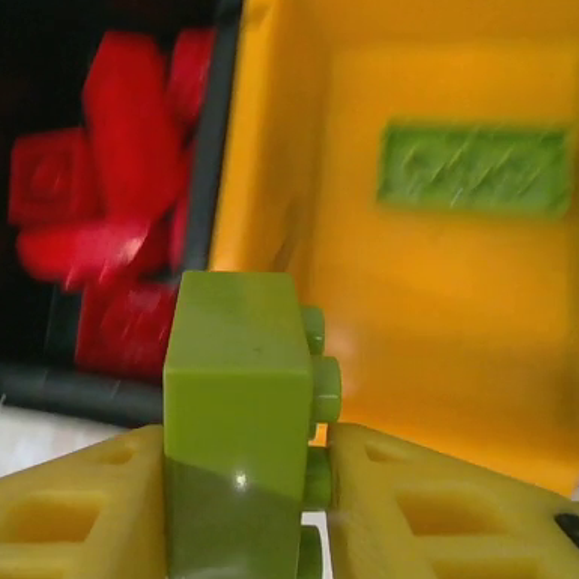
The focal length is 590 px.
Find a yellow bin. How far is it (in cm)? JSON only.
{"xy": [522, 345], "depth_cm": 21.3}
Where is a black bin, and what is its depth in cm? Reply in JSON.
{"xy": [33, 12], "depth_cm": 23.4}
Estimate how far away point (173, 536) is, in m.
0.08
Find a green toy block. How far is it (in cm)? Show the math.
Position in the image: (244, 382)
Opposite edges: (164, 428), (307, 428)
Apparent span = 307 - 164 = 143 px
Physical span ≈ 1.8 cm
Distance = focal length × physical span / apparent span = 590 × 1.8 / 143 = 7.4 cm
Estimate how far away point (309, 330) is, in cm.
8.8
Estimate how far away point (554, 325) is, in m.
0.21
